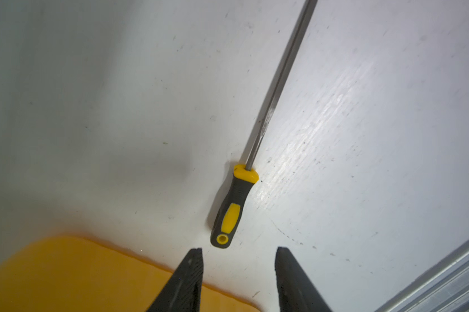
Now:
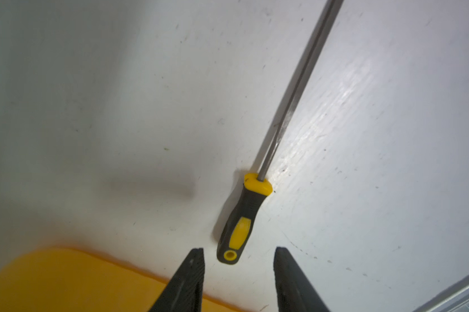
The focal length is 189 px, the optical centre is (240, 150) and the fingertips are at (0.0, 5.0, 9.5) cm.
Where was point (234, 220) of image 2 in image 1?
[225, 206]
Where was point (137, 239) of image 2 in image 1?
[138, 227]
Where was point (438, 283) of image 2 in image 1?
[415, 267]
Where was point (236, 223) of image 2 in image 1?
[227, 209]
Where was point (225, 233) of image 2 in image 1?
[217, 219]
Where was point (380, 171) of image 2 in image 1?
[354, 161]
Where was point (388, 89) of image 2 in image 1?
[355, 89]
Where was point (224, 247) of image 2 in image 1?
[217, 231]
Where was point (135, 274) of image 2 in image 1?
[136, 261]
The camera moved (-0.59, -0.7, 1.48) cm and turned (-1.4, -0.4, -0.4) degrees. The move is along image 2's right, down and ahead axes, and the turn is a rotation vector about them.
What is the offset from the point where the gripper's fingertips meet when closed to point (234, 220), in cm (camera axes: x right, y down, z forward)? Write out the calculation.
In image 1: (225, 206)
Lens distortion: small
Without the rotation = (225, 206) rotated by (1.4, 0.4, 0.4) degrees = (226, 201)
Parallax in y = 201 - 220 = -19 px
Pixels from centre = 201 - 150 = 51 px
Depth = (focal length × move down - pixels from centre × move ahead) / parallax = (189 × (-0.7) - 51 × 1.48) / (-19) = (-132.3 - 75.48) / (-19) = -207.78 / (-19) = 10.9 cm
Right of the camera ≈ -0.3 cm
Down from the camera ≈ 3.8 cm
Offset = (right, down, depth) - fingertips = (-0.3, 3.8, 10.9) - (0.0, 5.0, 9.5) = (-0.3, -1.2, 1.4) cm
If I closed now, would that point be between the fingertips? no
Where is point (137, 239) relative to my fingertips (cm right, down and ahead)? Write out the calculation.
In image 1: (138, 227)
Lens distortion: small
Without the rotation = (138, 227) rotated by (1.4, 0.4, 0.4) degrees = (140, 221)
Parallax in y = 221 - 239 = -18 px
Pixels from centre = 221 - 150 = 71 px
Depth = (focal length × move down - pixels from centre × move ahead) / parallax = (189 × (-0.7) - 71 × 1.48) / (-18) = (-132.3 - 105.08) / (-18) = -237.38 / (-18) = 13.2 cm
Right of the camera ≈ -7.2 cm
Down from the camera ≈ 5.8 cm
Offset = (right, down, depth) - fingertips = (-7.2, 5.8, 13.2) - (0.0, 5.0, 9.5) = (-7.2, 0.8, 3.7) cm
If I closed now, would that point be between the fingertips? no
